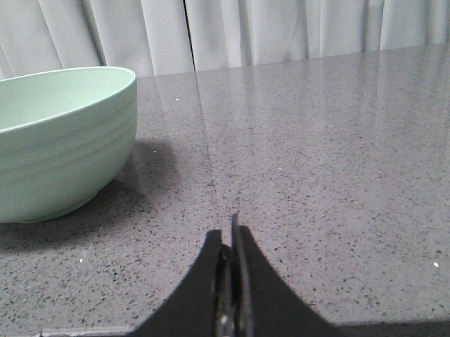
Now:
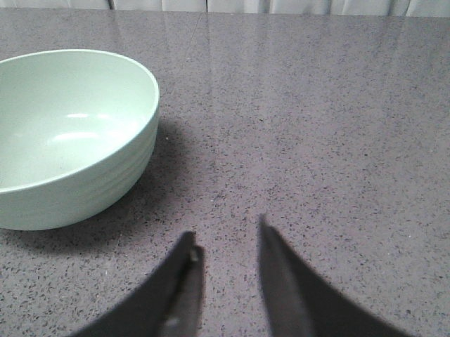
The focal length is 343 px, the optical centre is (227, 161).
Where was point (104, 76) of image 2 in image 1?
[89, 91]
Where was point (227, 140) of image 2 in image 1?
[216, 145]
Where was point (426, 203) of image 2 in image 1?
[434, 163]
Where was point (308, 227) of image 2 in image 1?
[307, 196]
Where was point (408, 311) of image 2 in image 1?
[438, 251]
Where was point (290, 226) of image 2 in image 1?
[288, 198]
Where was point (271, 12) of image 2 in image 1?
[254, 64]
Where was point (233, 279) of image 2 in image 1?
hidden
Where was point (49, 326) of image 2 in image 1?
[8, 316]
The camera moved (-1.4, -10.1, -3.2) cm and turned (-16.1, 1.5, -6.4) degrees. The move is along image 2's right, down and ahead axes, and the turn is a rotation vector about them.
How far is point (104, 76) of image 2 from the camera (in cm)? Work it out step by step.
Same point in image 1: (89, 91)
Lens distortion: small
Without the rotation = (89, 91) rotated by (16.1, -1.5, 6.4) degrees = (78, -38)
Disparity in y = -38 - 76 = -114 px
Pixels from centre = -38 - 161 = -199 px
Depth = (focal length * move down - pixels from centre * move ahead) / disparity = (343 * (-10.1) - (-199) * (-3.2)) / (-114) = (-3464.3 - 636.8) / (-114) = -4101.1 / (-114) = 36.0 cm
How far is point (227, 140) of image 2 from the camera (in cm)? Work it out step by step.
Same point in image 1: (216, 145)
Lens distortion: small
Without the rotation = (216, 145) rotated by (16.1, -1.5, 6.4) degrees = (214, 43)
Disparity in y = 43 - 140 = -97 px
Pixels from centre = 43 - 161 = -118 px
Depth = (focal length * move down - pixels from centre * move ahead) / disparity = (343 * (-10.1) - (-118) * (-3.2)) / (-97) = (-3464.3 - 377.6) / (-97) = -3841.9 / (-97) = 39.6 cm
